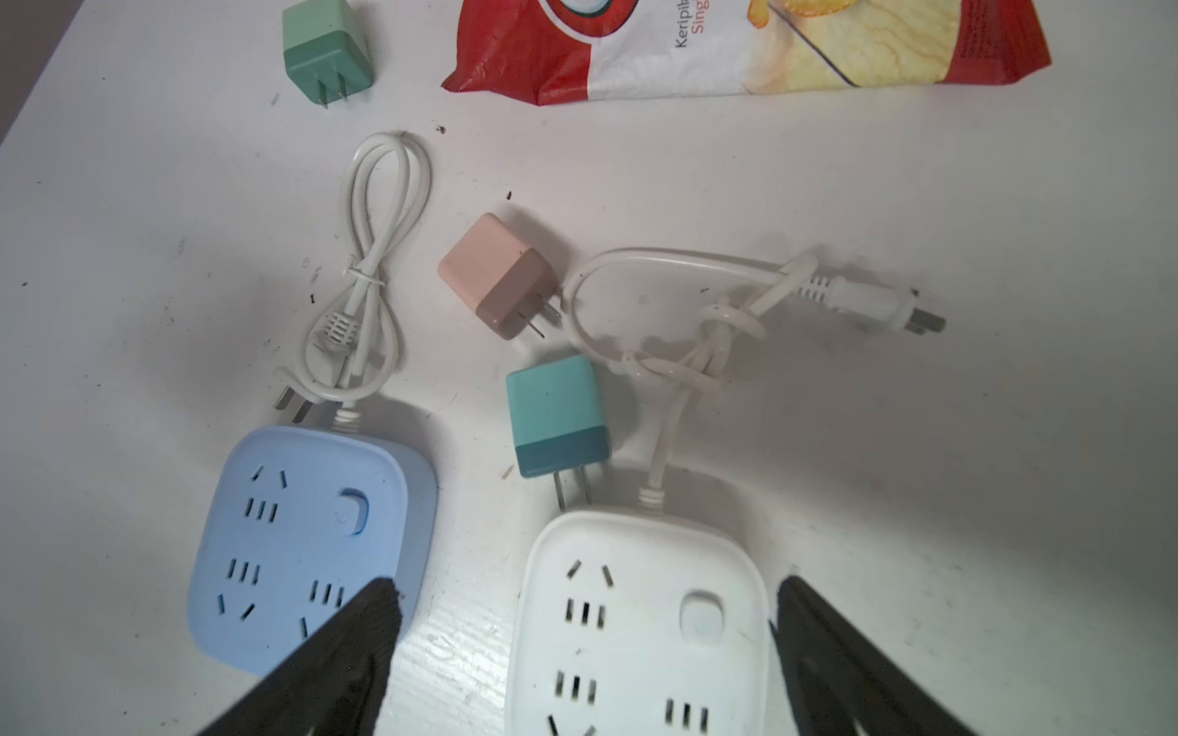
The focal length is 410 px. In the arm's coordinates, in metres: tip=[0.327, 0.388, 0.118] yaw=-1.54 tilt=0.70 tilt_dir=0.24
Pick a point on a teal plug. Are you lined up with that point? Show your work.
Teal plug: at (554, 402)
Going straight down, the gripper lands at: (615, 534)
Offset right in the image ≈ -0.026 m
Offset up in the image ≈ 0.052 m
Image right, in the arm's axes = (cos(yaw), sin(yaw)) = (cos(-1.54), sin(-1.54)) = (0.031, -1.000)
Image up, in the arm's axes = (-sin(yaw), cos(yaw)) = (1.000, 0.031)
Move = offset right × image right + offset up × image up = -0.026 × (0.031, -1.000) + 0.052 × (1.000, 0.031) = (0.051, 0.028) m
New position = tip + move = (0.327, 0.388) + (0.051, 0.028) = (0.378, 0.416) m
Length of the move = √(0.051² + 0.028²) = 0.058 m
Lined up (within 0.02 m)? 0.058 ≥ 0.02, so no
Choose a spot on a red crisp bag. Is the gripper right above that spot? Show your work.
Red crisp bag: at (546, 52)
Going straight down, the gripper lands at: (615, 534)
Offset right in the image ≈ -0.029 m
Offset up in the image ≈ 0.220 m
Image right, in the arm's axes = (cos(yaw), sin(yaw)) = (cos(-1.54), sin(-1.54)) = (0.031, -1.000)
Image up, in the arm's axes = (-sin(yaw), cos(yaw)) = (1.000, 0.031)
Move = offset right × image right + offset up × image up = -0.029 × (0.031, -1.000) + 0.220 × (1.000, 0.031) = (0.219, 0.036) m
New position = tip + move = (0.327, 0.388) + (0.219, 0.036) = (0.546, 0.424) m
Length of the move = √(0.219² + 0.036²) = 0.222 m
Lined up (within 0.02 m)? 0.222 ≥ 0.02, so no
